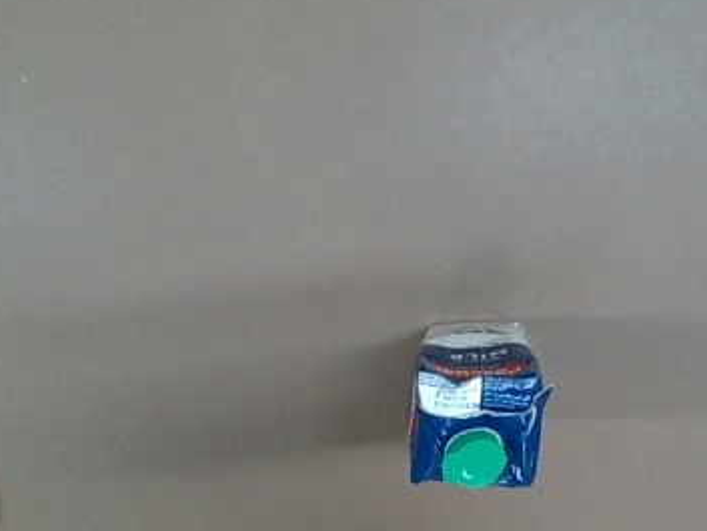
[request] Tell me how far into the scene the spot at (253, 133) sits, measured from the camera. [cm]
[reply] 60.6 cm, roughly.
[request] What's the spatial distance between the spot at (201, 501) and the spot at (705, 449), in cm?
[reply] I get 41.6 cm.
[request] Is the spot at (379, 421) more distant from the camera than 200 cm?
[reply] no
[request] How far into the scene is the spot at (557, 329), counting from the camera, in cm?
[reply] It's roughly 58.4 cm from the lens.
